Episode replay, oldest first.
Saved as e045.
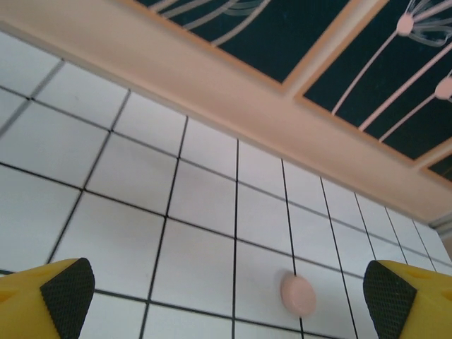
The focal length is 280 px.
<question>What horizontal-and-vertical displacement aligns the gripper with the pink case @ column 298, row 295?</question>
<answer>91mm right, 227mm down.</answer>
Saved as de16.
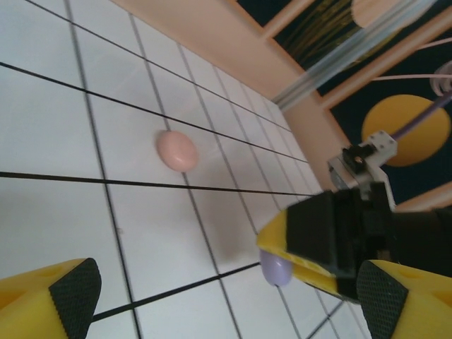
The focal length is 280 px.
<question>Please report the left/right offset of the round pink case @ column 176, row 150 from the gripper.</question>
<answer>54mm left.</answer>
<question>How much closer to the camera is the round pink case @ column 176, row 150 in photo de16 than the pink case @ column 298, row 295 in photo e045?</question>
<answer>54mm.</answer>
